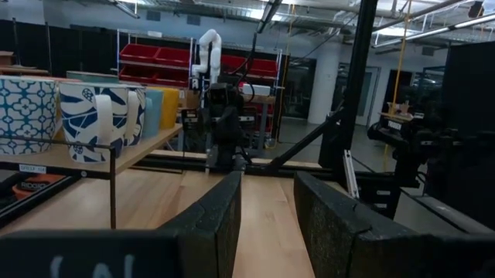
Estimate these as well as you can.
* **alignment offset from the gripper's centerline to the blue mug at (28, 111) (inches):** left by 12.3 / down by 0.8
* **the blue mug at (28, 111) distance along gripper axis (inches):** 9.2
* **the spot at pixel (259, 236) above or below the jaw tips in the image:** below
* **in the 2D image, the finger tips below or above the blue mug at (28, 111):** below
